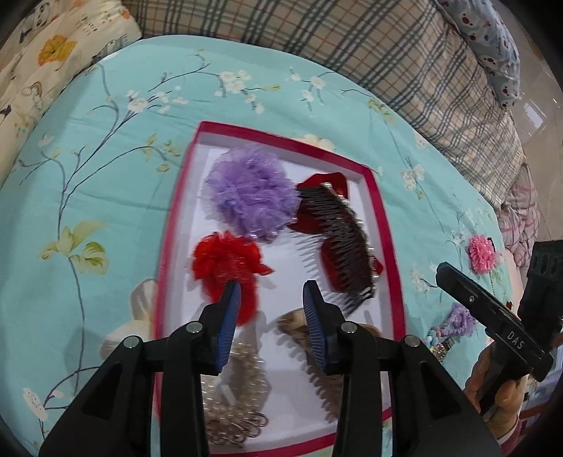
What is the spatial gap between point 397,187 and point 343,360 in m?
0.318

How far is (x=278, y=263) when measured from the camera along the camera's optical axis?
0.183 m

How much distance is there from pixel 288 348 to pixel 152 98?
0.966ft

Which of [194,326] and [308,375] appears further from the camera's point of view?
[308,375]

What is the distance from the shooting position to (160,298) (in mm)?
118

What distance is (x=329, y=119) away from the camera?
0.275 m

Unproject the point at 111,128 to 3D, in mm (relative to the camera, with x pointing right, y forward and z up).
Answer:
(-172, 168, 110)

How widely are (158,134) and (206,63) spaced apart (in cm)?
14.5

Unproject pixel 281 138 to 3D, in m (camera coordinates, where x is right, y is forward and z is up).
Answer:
(0.011, 0.212, 0.096)

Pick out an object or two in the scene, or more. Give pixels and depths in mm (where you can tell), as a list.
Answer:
- red flower clip (225, 262): 138 mm
- purple ruffle flower (252, 192): 173 mm
- purple scrunchie (461, 320)
- dark pearl-studded comb (347, 246): 184 mm
- red-rimmed box (383, 225): 222 mm
- pink flower (480, 253)

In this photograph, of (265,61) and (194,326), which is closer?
(194,326)

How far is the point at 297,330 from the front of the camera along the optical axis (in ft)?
0.466

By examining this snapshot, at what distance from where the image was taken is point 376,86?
0.320 meters

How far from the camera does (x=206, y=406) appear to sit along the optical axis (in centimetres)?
10.5

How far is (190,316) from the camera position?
0.455 ft

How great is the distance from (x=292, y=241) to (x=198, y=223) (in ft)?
0.279

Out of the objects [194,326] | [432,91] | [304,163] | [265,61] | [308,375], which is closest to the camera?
[194,326]

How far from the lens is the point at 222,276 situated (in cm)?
13.4
